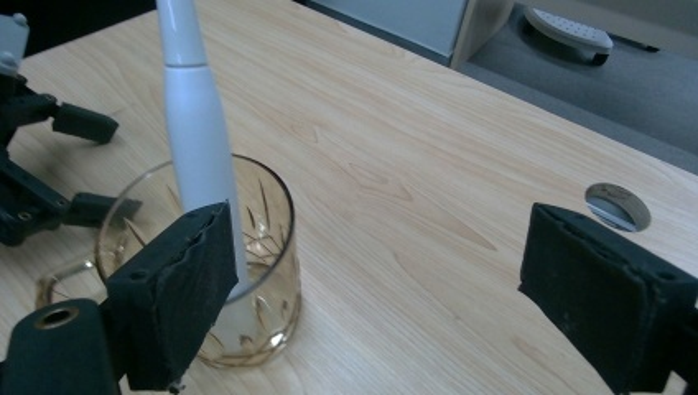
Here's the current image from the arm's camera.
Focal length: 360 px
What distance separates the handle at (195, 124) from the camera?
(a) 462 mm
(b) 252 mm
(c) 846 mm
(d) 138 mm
(d)
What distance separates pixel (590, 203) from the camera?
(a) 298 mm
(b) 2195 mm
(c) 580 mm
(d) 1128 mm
(a)
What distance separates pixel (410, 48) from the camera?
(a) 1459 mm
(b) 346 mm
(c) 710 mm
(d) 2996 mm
(a)
